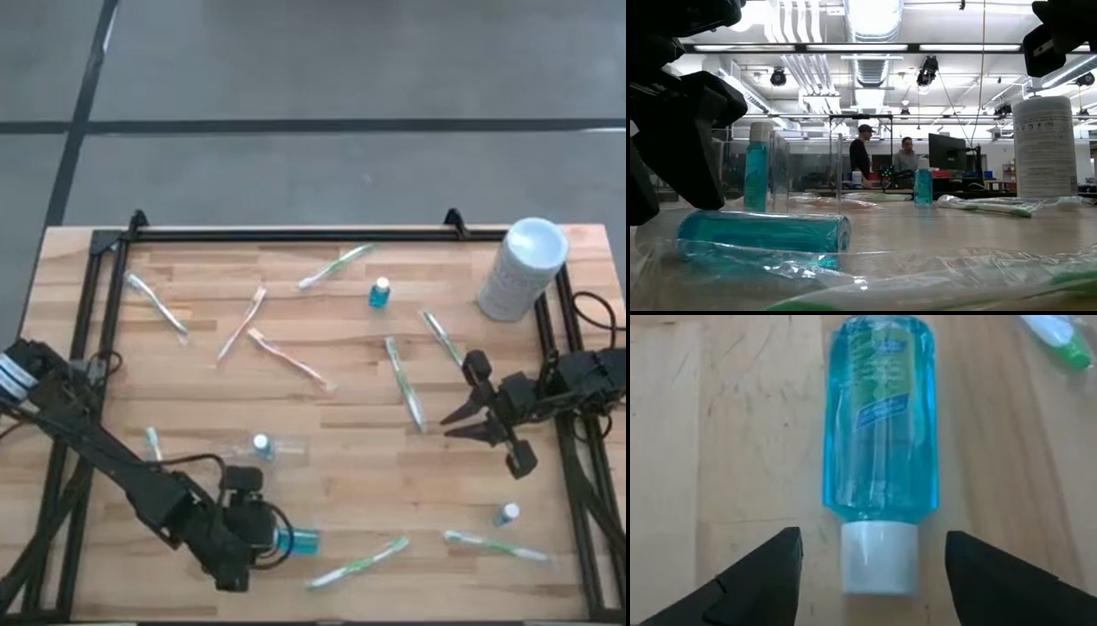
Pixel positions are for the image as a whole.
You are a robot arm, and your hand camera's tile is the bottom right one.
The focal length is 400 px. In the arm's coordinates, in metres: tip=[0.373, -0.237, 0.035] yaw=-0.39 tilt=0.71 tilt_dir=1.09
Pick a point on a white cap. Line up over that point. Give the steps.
White cap: pixel (879, 555)
Spot straight below the gripper: (872, 549)
Error right in the picture ≈ 0.002 m
Error up in the picture ≈ -0.002 m
Picture right, in the arm's axes = (cos(yaw), sin(yaw)) = (cos(-0.39), sin(-0.39)) = (0.925, -0.380)
Picture up, in the arm's axes = (-sin(yaw), cos(yaw)) = (0.380, 0.925)
Move = error right × picture right + error up × picture up = 0.002 × (0.925, -0.380) + (-0.002) × (0.380, 0.925) = (0.001, -0.003) m
Goal = tip + move = (0.373, -0.237) + (0.001, -0.003) = (0.374, -0.240) m
Distance to move = √(0.001² + (-0.003)²) = 0.003 m
Lined up before the move (within 0.02 m)? 0.003 < 0.02, so yes
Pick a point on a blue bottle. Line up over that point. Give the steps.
Blue bottle: pixel (879, 424)
Spot straight below the gripper: (872, 549)
Error right in the picture ≈ 0.003 m
Error up in the picture ≈ 0.036 m
Picture right, in the arm's axes = (cos(yaw), sin(yaw)) = (cos(-0.39), sin(-0.39)) = (0.925, -0.380)
Picture up, in the arm's axes = (-sin(yaw), cos(yaw)) = (0.380, 0.925)
Move = error right × picture right + error up × picture up = 0.003 × (0.925, -0.380) + 0.036 × (0.380, 0.925) = (0.016, 0.032) m
Goal = tip + move = (0.373, -0.237) + (0.016, 0.032) = (0.389, -0.205) m
Distance to move = √(0.016² + 0.032²) = 0.036 m
Lined up before the move (within 0.02 m)? 0.036 ≥ 0.02, so no
